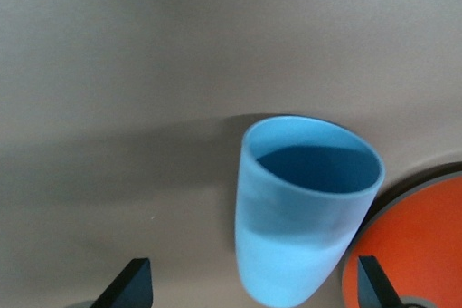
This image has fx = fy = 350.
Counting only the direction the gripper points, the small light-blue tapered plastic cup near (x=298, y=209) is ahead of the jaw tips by 0.2 in.
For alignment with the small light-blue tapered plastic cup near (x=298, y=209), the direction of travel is right.
